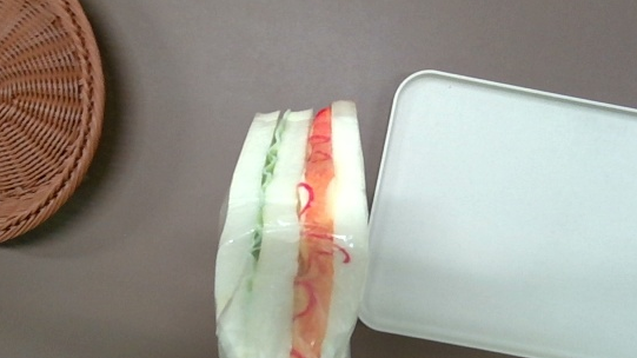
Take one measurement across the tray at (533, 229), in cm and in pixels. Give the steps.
Real size ~ 26.8 cm
Edge pixels: (521, 356), (569, 97)
Size in pixels = sqrt((569 - 521)**2 + (356 - 97)**2) = 263 px
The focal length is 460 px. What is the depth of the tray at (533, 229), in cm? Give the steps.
Distance from the camera = focal length * real size / size in pixels = 460 * 26.8 / 263 = 46.9 cm
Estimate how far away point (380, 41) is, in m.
0.441
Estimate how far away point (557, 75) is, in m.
0.439
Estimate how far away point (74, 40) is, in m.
0.395
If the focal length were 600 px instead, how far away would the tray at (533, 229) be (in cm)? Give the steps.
Distance from the camera = focal length * real size / size in pixels = 600 * 26.8 / 263 = 61.1 cm
